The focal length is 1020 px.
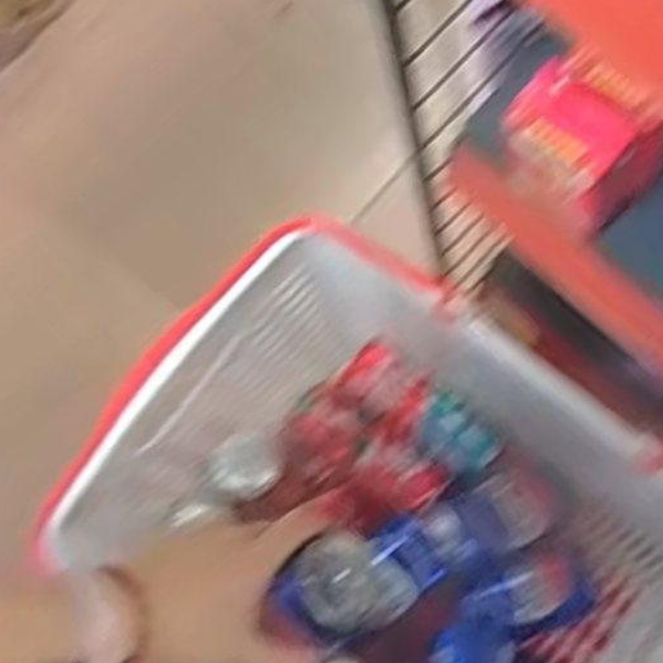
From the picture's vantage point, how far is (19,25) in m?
1.578

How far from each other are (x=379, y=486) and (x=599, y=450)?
18.4 cm

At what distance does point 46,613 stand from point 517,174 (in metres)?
0.370

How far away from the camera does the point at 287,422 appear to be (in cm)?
87.5

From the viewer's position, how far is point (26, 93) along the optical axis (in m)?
1.595

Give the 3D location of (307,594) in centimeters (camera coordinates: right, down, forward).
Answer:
(-1.2, 15.1, 58.1)

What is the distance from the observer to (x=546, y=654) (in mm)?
825

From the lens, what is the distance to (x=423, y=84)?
61.5cm

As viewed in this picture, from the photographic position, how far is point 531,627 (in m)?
0.783

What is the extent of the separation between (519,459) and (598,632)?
0.162 meters

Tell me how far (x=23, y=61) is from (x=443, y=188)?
1.002 meters

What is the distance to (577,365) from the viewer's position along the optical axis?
3.038 ft

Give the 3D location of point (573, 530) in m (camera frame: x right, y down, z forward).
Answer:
(0.206, 0.169, 0.833)

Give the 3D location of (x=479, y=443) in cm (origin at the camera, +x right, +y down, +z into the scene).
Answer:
(12.5, 9.4, 83.1)

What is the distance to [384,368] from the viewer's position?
0.864 m

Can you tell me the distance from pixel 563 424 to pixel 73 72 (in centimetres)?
104.3

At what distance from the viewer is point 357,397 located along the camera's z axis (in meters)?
0.858

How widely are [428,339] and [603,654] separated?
305 mm
